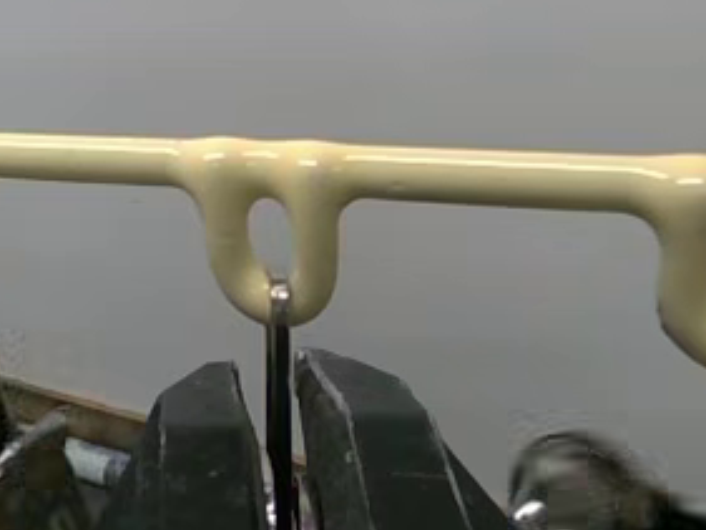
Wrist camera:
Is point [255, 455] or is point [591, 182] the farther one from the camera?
The more distant is point [591, 182].

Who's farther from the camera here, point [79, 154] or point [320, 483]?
Point [79, 154] is more distant.

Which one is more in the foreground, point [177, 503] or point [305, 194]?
Going with point [177, 503].

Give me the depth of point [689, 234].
The depth is 10.2 centimeters.

